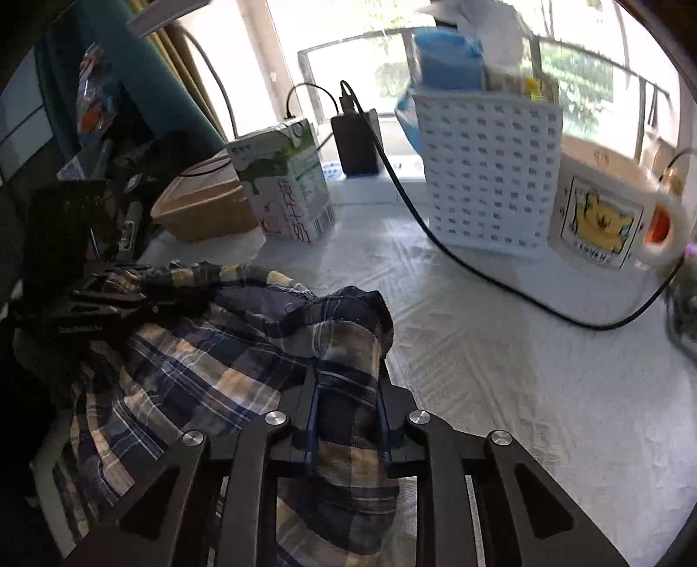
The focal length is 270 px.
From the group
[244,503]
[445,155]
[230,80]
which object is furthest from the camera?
[230,80]

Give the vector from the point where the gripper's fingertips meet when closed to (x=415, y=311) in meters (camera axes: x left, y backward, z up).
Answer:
(-0.041, -0.029, 0.028)

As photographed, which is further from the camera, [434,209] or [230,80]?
[230,80]

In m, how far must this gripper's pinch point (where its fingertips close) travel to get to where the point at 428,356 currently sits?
0.044

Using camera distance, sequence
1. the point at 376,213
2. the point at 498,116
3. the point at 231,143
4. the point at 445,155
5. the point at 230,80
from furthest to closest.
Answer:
the point at 230,80 > the point at 376,213 > the point at 231,143 > the point at 445,155 > the point at 498,116

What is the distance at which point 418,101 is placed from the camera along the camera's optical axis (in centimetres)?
11.9

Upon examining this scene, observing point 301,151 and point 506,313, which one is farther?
point 301,151

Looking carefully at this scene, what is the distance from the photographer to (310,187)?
196mm

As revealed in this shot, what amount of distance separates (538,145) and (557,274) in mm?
91

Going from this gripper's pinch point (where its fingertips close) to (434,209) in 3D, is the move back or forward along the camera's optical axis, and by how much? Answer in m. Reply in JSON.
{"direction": "forward", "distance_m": 0.046}

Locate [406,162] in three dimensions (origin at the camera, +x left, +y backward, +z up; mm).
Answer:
(-62, -249, 140)

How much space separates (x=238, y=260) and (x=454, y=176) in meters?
0.195

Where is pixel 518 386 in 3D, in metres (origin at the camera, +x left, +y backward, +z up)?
(-0.088, -0.112, -0.045)

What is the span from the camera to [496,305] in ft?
0.481

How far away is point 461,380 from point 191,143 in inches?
17.31

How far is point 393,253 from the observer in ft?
0.645

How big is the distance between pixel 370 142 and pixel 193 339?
0.744 ft

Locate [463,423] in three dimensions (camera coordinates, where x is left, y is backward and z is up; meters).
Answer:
(-0.056, -0.109, -0.060)

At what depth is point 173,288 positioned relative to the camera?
155 millimetres

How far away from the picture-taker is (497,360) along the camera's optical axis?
0.125 metres

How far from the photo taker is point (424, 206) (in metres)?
0.221

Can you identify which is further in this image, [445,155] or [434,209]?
[434,209]

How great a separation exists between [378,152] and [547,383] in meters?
0.237

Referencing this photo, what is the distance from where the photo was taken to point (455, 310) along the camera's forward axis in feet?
0.499

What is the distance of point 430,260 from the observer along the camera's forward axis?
183 mm

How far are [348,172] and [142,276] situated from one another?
21.4 cm

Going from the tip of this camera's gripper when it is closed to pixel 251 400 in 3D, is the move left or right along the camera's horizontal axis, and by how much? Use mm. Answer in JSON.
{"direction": "left", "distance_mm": 48}
